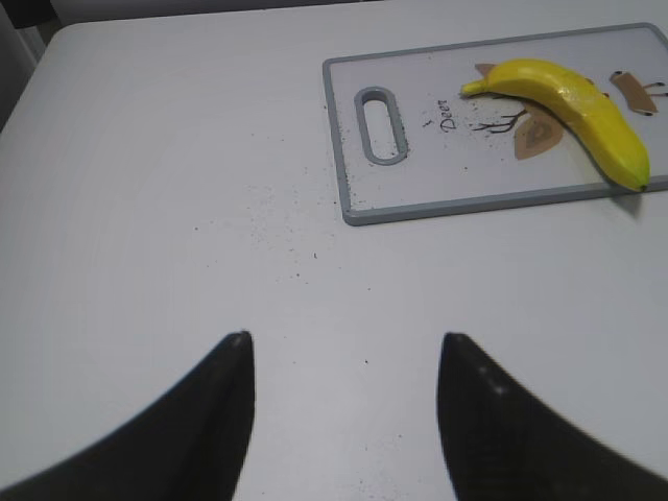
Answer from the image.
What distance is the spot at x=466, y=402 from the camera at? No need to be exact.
Measured from the camera, the spot at x=466, y=402 is 4 inches away.
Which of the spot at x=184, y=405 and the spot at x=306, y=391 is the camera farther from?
Comparing the spot at x=184, y=405 with the spot at x=306, y=391, the object at greater depth is the spot at x=306, y=391.
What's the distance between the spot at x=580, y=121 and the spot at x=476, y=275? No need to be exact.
distance from the spot at x=580, y=121 to the spot at x=476, y=275 is roughly 7 inches
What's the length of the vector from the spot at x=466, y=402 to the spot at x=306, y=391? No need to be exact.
The spot at x=306, y=391 lies at a distance from the spot at x=466, y=402 of about 10 inches.
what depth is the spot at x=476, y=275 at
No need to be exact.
Looking through the camera, the spot at x=476, y=275 is about 15 inches away.
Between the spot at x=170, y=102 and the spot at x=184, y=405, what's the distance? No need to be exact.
The distance from the spot at x=170, y=102 to the spot at x=184, y=405 is 20 inches.
